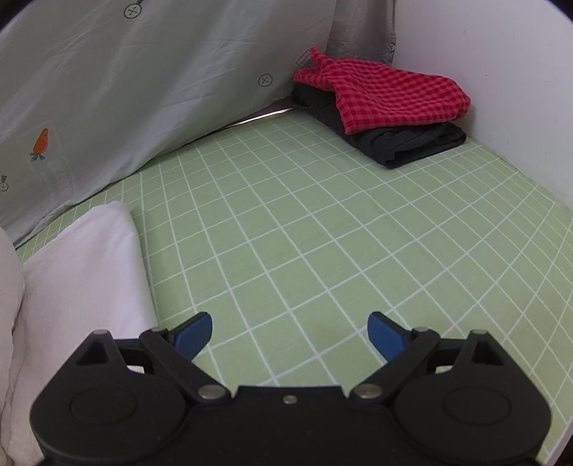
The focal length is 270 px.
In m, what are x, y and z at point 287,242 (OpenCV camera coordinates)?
(-0.006, -0.008, 0.271)

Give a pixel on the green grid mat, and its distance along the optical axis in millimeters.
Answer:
(322,233), 275 millimeters

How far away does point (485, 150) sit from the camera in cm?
38.0

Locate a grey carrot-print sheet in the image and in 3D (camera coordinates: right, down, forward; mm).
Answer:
[125, 89], at (-268, -256, 309)

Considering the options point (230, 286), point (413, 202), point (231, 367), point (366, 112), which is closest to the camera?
point (231, 367)

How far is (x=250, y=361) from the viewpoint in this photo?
0.636 feet

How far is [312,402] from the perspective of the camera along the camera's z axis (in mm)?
53

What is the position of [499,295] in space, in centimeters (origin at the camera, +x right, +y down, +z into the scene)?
(20.4, 4.5, 20.4)

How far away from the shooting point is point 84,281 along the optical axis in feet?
0.75

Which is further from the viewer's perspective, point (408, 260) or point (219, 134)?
point (219, 134)

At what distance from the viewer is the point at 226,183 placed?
1.154 ft

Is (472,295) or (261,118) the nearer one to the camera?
(472,295)

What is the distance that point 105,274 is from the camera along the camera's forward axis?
0.23 m

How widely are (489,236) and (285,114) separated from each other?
43.7cm

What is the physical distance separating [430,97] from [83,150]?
609mm

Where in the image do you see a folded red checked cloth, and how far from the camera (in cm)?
(383, 91), 38.1 cm

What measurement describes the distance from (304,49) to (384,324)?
1.628 feet

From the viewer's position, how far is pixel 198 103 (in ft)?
1.25

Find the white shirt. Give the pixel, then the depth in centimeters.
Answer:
(82, 265), 24.1 centimeters

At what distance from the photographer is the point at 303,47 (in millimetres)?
391

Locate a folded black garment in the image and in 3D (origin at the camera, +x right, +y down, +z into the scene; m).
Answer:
(404, 144), at (0.157, -0.148, 0.333)

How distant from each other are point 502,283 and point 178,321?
1.048 ft
